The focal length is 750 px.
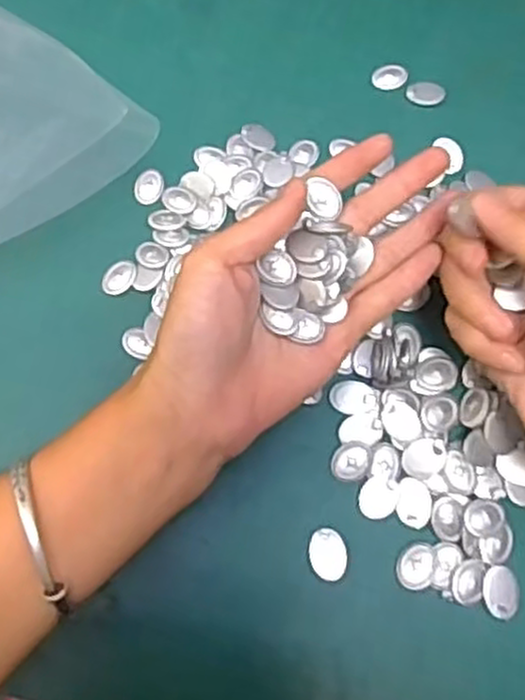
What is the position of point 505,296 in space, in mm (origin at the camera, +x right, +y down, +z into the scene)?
(96, -25, 326)

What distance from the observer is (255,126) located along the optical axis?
389 millimetres

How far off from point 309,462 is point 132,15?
26.3cm

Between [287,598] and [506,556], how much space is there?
0.093 meters

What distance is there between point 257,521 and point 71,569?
8.8 cm

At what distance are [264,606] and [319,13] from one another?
0.308 metres

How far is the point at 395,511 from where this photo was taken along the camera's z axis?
0.354m

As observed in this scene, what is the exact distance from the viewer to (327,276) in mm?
316

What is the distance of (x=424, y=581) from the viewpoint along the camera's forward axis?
34.9 centimetres

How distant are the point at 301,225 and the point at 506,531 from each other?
0.507ft

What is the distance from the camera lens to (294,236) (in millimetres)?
320

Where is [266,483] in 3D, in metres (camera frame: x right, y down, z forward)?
(-0.001, 0.056, 0.353)

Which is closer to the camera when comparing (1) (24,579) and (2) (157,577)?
(1) (24,579)

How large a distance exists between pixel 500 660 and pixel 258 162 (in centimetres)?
23.8

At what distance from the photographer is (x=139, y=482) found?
298 millimetres

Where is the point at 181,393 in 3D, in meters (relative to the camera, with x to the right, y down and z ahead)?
(-0.033, 0.015, 0.296)

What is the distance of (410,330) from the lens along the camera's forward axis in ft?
1.223

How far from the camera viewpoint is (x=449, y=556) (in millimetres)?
351

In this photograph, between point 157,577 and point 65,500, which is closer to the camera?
point 65,500

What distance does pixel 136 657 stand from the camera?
1.100ft
